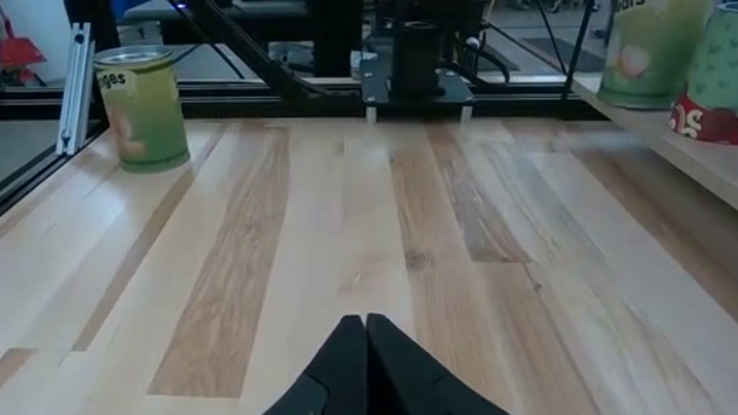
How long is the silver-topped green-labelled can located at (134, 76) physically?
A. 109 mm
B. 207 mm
A
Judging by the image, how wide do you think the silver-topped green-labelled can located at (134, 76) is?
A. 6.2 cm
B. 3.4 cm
A
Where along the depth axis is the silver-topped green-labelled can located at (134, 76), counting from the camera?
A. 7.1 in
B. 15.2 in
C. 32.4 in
B
